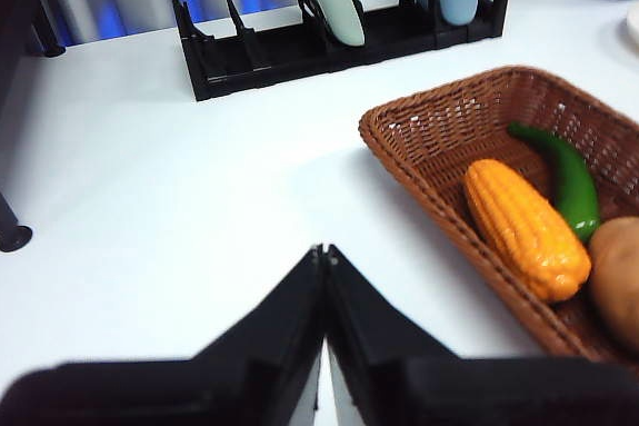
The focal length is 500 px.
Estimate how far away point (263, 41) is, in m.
0.66
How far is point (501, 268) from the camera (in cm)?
30.2
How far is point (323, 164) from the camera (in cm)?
49.2
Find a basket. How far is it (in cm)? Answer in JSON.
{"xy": [425, 136], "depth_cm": 46.3}
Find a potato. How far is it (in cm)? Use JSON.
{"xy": [630, 247], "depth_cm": 30.4}
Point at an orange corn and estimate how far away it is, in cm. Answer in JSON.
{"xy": [523, 228], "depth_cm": 33.1}
